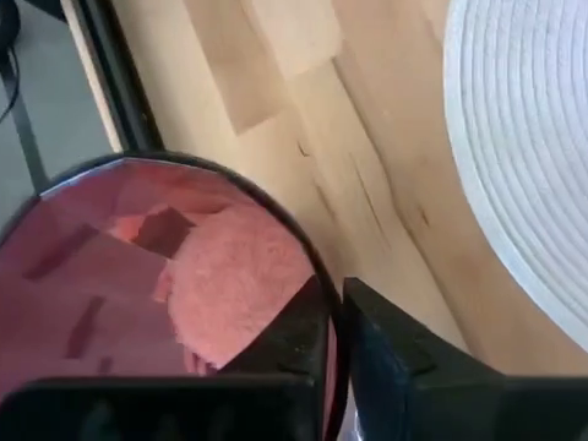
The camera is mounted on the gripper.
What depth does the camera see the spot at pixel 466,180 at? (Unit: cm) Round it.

21 cm, roughly.

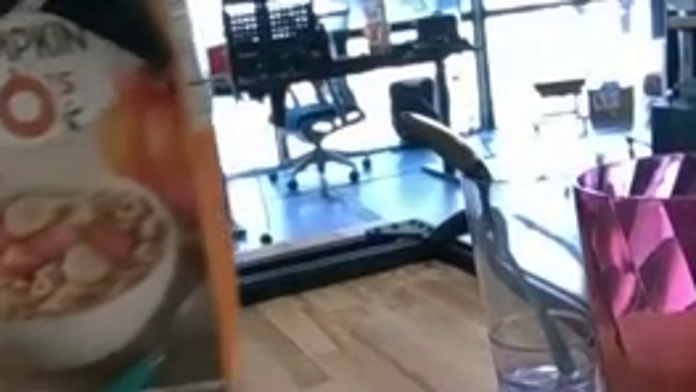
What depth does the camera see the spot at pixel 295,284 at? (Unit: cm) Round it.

81 cm, roughly.

